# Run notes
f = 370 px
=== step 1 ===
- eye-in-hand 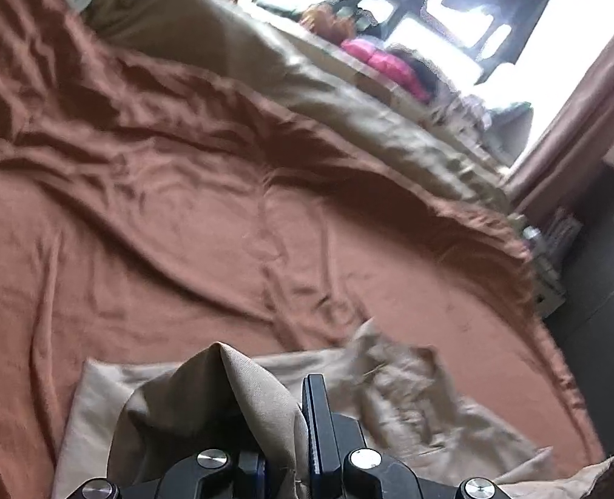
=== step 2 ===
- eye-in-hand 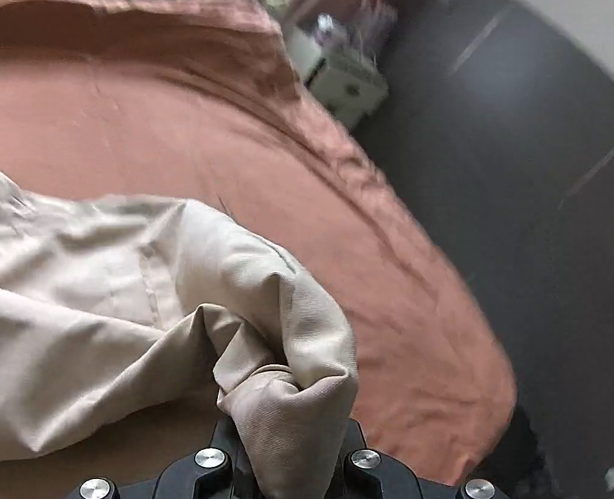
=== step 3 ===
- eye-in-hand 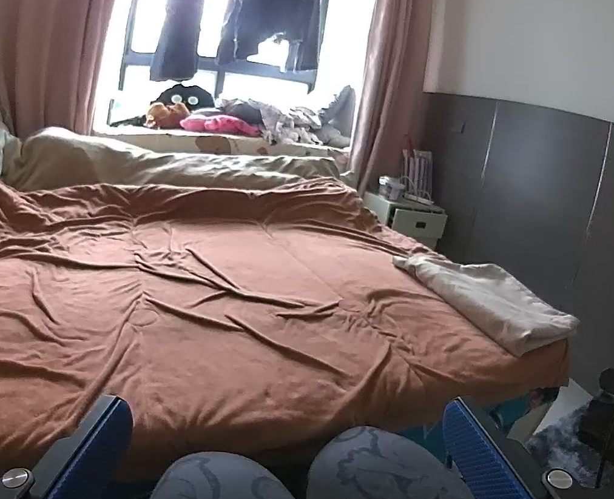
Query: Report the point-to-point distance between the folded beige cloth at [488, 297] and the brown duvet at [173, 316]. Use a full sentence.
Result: In the real scene, the folded beige cloth at [488, 297] and the brown duvet at [173, 316] are separated by 64.0 cm, point to point.
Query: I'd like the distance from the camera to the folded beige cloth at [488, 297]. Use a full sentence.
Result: Seen from the camera, the folded beige cloth at [488, 297] lies at a depth of 74.9 cm.
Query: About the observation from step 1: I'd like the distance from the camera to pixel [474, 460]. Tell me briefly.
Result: Pixel [474, 460] has a depth from the camera of 35.7 cm.
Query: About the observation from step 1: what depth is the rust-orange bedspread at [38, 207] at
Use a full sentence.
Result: Relative to the camera, the rust-orange bedspread at [38, 207] sits at a depth of 32.1 cm.
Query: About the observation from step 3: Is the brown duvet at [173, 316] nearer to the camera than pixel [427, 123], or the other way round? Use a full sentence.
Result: In the comparison between pixel [427, 123] and the brown duvet at [173, 316], the closer to the camera is the brown duvet at [173, 316].
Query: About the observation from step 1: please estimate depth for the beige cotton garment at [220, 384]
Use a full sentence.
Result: The beige cotton garment at [220, 384] is at a depth of 9.8 cm.
